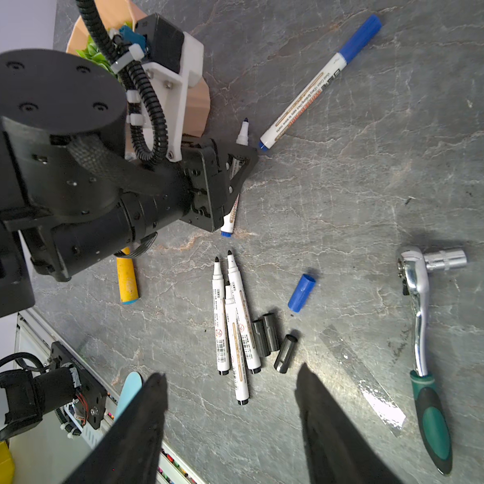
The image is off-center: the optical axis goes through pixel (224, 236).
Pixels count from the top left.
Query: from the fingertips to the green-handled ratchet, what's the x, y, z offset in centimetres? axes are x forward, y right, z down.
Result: (10.2, 13.5, -3.0)
